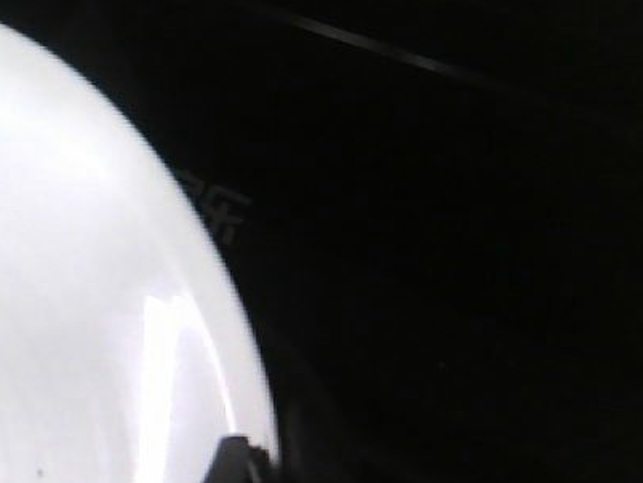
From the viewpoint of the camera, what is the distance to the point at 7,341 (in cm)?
14.3

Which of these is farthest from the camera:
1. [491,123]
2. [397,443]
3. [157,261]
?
[491,123]

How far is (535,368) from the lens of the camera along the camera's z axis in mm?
201

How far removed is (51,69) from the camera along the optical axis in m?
0.14

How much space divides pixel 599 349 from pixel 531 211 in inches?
1.53

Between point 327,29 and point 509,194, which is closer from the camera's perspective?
point 509,194

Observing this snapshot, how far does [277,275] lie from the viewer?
0.21 metres

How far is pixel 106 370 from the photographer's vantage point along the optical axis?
0.14 metres

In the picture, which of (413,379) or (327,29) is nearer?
(413,379)

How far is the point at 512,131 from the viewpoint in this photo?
0.22 meters

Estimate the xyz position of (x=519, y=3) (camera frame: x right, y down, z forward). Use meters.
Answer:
(0.054, -0.066, 0.229)

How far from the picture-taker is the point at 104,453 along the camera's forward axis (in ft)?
0.44

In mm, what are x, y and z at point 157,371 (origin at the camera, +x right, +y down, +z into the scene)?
(-28, 22, 133)

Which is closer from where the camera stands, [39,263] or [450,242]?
[39,263]

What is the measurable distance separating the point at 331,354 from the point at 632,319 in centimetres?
7.5

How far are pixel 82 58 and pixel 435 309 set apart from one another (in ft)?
0.44

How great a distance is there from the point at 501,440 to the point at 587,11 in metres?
0.12

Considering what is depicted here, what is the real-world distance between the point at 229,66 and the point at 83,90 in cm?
10.1

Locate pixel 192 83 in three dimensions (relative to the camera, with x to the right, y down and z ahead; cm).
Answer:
(-3.9, -4.7, 23.7)

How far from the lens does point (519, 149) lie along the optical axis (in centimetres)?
21.7

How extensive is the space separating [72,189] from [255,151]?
9.1cm

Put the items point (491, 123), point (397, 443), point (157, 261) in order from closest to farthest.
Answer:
point (157, 261) < point (397, 443) < point (491, 123)

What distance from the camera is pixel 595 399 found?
7.75 inches
